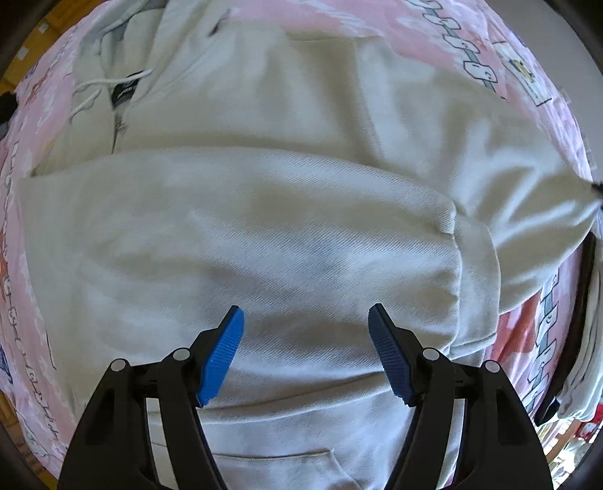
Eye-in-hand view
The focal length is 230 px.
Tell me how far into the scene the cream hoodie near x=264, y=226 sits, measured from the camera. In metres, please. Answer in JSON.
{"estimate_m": 0.170}

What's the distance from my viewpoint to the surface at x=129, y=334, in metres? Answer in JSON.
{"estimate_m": 0.160}

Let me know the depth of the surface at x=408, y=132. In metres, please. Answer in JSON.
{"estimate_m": 0.172}

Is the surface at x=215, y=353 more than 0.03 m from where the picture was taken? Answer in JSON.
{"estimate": true}

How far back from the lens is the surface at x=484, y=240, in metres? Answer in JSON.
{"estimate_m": 0.169}

